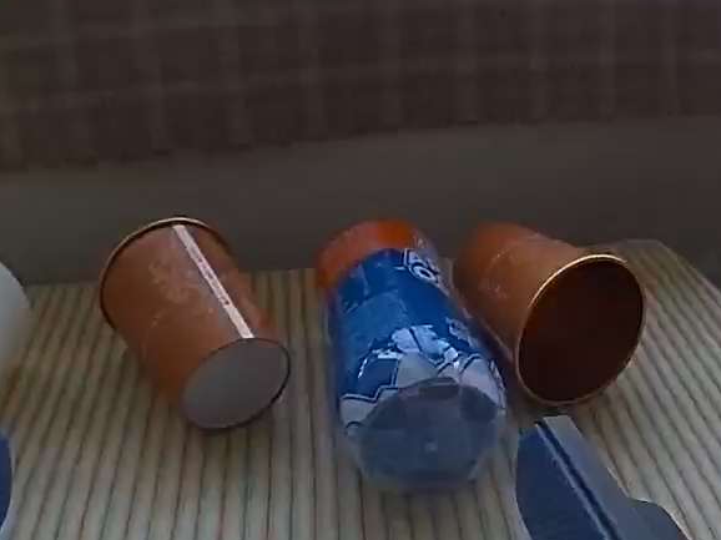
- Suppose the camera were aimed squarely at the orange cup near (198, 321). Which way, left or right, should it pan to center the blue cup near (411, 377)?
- Right.
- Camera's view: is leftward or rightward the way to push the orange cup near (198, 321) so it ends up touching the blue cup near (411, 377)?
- Rightward.
